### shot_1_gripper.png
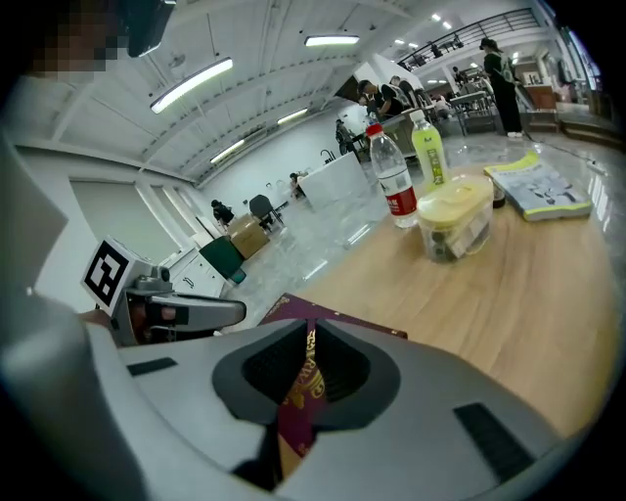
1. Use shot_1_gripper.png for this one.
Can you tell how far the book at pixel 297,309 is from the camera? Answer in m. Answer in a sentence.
It's about 0.23 m away.
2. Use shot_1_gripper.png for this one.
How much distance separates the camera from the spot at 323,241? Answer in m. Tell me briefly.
1.52 m, roughly.
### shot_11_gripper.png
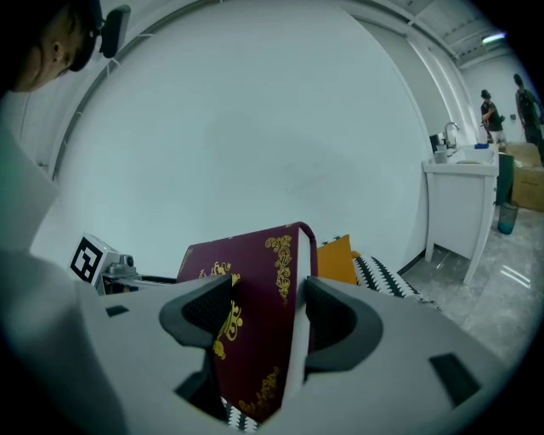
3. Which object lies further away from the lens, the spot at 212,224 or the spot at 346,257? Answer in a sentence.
It would be the spot at 212,224.
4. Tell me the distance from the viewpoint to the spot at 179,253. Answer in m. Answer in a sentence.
Its depth is about 0.65 m.
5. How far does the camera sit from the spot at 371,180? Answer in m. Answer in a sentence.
It's roughly 0.56 m from the lens.
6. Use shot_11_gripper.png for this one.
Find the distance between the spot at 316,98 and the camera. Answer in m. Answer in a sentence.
The depth is 0.47 m.
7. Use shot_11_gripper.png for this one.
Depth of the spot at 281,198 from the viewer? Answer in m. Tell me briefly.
Roughly 0.58 m from the viewpoint.
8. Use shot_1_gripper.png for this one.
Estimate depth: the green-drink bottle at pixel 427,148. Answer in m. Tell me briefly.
0.23 m from the camera.
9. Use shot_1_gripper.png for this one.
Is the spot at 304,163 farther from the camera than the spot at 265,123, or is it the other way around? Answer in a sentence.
My answer is the spot at 304,163.
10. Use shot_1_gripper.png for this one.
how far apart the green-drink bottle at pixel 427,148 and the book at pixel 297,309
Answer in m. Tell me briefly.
0.41 m
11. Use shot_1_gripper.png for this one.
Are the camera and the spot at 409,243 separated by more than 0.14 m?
Yep
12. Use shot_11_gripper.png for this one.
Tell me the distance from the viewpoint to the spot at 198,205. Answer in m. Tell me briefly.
About 0.59 m.
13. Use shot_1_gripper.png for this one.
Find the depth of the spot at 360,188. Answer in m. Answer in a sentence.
It's about 2.24 m away.
